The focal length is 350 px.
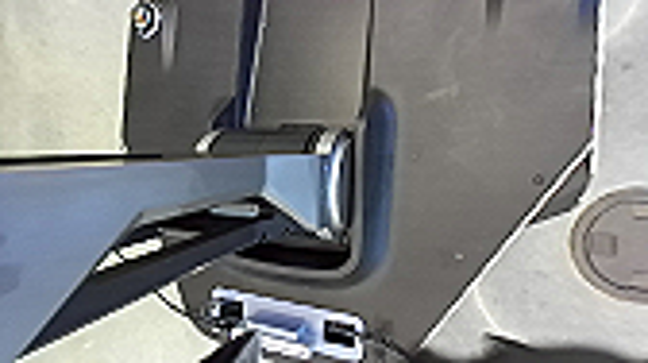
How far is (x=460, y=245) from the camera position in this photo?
0.358 meters

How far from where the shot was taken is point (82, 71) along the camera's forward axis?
3.228 ft

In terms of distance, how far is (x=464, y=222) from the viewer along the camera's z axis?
14.12 inches

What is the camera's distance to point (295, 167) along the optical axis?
0.978ft

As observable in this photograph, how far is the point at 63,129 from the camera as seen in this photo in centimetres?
104.0

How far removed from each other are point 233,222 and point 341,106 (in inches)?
9.06

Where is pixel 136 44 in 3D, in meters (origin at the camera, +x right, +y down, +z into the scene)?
(-0.301, -0.222, 0.563)

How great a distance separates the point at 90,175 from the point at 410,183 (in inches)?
12.03

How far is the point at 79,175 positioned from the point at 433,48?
1.179 ft

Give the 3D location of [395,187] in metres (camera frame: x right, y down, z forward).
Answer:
(0.079, 0.007, 0.383)

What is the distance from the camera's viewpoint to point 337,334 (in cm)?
39.6

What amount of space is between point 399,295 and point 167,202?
0.282 m

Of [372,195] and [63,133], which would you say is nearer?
[372,195]

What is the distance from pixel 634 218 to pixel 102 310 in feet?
2.240

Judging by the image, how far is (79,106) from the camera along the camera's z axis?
3.296ft

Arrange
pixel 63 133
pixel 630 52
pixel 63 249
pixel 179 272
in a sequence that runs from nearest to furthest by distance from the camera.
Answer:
pixel 63 249 < pixel 179 272 < pixel 630 52 < pixel 63 133

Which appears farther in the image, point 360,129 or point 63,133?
point 63,133

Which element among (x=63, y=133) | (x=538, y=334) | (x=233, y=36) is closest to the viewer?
(x=233, y=36)

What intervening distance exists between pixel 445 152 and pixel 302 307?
0.799ft

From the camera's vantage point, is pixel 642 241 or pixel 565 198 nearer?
pixel 565 198

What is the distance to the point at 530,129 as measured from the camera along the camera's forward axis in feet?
1.136

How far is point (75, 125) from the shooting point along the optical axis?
1019 millimetres

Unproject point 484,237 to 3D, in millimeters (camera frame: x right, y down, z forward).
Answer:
(163, 57, 352)
